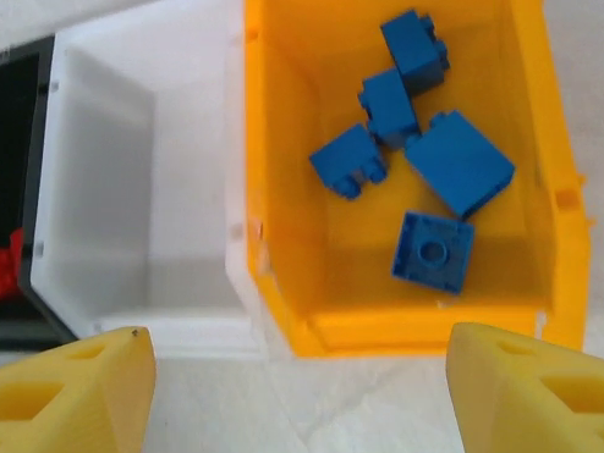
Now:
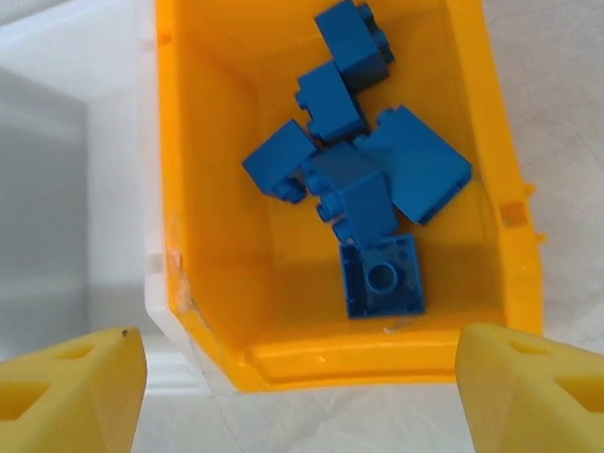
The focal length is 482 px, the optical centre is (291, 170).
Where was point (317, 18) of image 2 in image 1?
[382, 27]
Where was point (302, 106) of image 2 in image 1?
[363, 106]
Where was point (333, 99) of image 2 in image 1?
[395, 99]
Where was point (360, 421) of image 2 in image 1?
[402, 395]
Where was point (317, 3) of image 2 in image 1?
[383, 12]
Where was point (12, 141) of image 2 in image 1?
[96, 122]
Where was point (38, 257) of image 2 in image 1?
[111, 228]
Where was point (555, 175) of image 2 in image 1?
[596, 178]
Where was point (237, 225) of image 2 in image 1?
[303, 206]
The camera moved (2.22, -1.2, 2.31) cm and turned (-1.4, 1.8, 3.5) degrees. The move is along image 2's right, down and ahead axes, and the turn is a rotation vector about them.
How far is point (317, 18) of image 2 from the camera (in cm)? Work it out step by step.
Same point in image 1: (382, 27)
Lens distortion: small
Without the rotation = (382, 27) rotated by (1.4, -1.8, -3.5) degrees = (358, 10)
Disparity in x = 358 - 317 = 41 px
Pixels from centre = 358 - 291 = 67 px
Depth = (focal length · move right - pixels from centre · move ahead) / disparity = (482 · 2.22 - 67 · 2.31) / 41 = (1070.04 - 154.77) / 41 = 915.27 / 41 = 22.3 cm
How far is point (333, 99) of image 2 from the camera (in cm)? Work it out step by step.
Same point in image 1: (395, 99)
Lens distortion: small
Without the rotation = (395, 99) rotated by (1.4, -1.8, -3.5) degrees = (375, 82)
Disparity in x = 375 - 333 = 42 px
Pixels from centre = 375 - 291 = 84 px
Depth = (focal length · move right - pixels from centre · move ahead) / disparity = (482 · 2.22 - 84 · 2.31) / 42 = (1070.04 - 194.04) / 42 = 876 / 42 = 20.9 cm
